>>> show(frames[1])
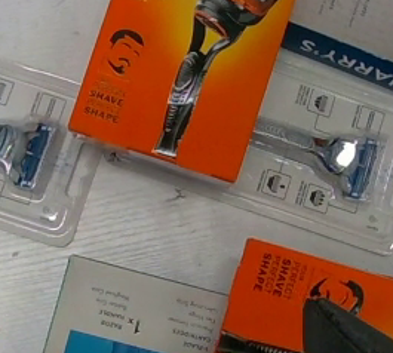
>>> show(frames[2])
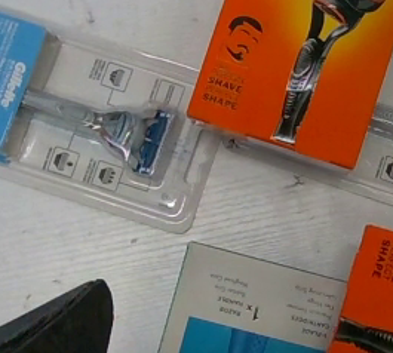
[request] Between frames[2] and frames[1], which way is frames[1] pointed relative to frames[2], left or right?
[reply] right
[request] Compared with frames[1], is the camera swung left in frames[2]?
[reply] yes
